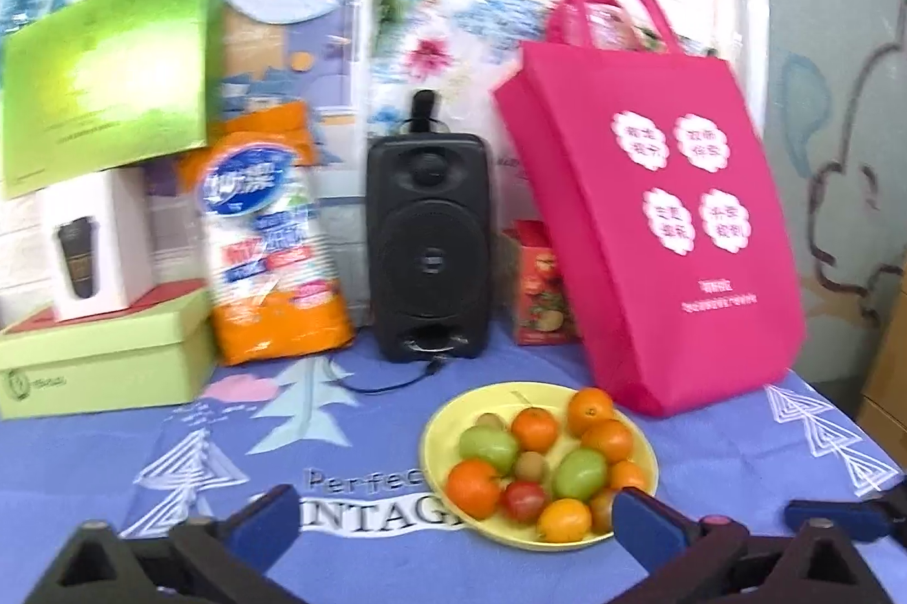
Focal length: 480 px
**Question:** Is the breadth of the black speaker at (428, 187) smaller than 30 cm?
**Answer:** Yep.

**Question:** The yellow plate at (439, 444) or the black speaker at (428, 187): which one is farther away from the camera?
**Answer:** The black speaker.

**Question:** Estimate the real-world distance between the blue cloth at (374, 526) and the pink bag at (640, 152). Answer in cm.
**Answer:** Approx. 44.5 cm.

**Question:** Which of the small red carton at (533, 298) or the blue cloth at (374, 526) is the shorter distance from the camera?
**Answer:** The blue cloth.

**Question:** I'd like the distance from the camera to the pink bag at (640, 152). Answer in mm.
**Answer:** Approx. 450 mm.

